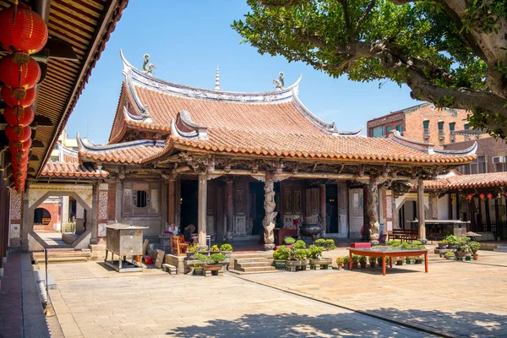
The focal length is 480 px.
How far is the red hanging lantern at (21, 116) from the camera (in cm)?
437.5
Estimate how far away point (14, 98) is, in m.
3.723
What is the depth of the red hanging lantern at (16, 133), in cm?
516.0
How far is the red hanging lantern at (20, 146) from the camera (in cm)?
611.9
